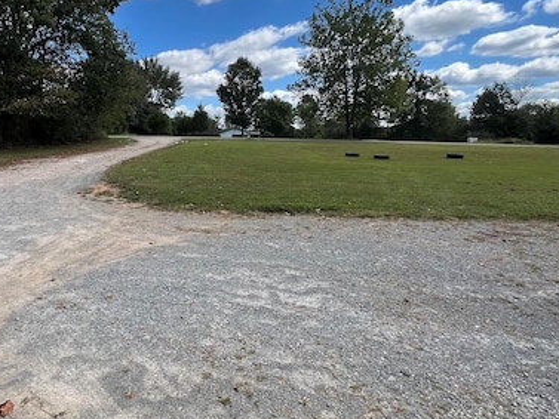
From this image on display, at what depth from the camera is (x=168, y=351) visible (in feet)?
9.76

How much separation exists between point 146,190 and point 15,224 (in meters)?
3.21

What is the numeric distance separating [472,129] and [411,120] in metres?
8.77

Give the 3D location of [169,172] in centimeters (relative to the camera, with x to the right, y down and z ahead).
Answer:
(-331, -112, 1179)

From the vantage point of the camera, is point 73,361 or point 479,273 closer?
point 73,361

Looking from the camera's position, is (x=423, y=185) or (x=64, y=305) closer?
(x=64, y=305)

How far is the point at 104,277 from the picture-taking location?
4.25 m

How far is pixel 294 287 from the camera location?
4296 mm

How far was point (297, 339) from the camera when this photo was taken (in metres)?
3.28

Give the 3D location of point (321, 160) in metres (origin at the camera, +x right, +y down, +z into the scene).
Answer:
(1.68, -2.21, 18.33)

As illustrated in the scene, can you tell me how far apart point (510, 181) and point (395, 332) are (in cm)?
1100

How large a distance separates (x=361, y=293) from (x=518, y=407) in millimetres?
1663

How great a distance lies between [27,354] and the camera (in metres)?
2.80

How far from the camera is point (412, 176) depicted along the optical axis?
13303 millimetres

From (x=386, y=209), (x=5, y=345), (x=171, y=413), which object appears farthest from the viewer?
(x=386, y=209)

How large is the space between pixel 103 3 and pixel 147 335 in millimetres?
25580

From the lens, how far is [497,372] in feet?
10.1

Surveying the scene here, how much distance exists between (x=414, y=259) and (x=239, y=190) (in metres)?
4.78

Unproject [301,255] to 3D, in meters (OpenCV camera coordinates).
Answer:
(0.24, 0.56, 5.36)

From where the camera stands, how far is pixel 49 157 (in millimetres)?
17440

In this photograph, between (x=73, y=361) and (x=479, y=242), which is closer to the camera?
(x=73, y=361)

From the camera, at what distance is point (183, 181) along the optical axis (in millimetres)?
10226

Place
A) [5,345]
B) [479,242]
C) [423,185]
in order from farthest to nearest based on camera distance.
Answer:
[423,185], [479,242], [5,345]
